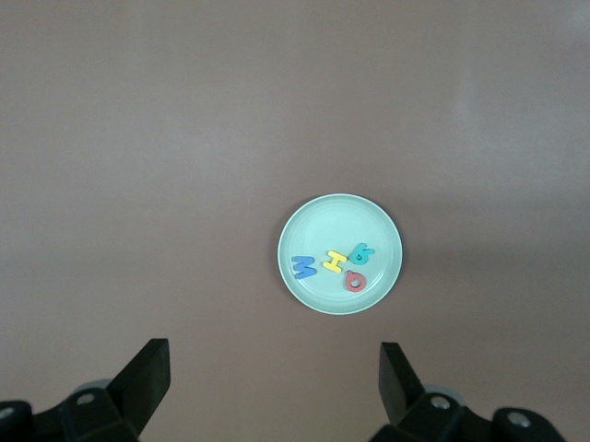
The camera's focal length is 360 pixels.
**Question:** I need to know whether the mint green plate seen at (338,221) is less than 10 inches from the hand's fingertips.
**Answer:** no

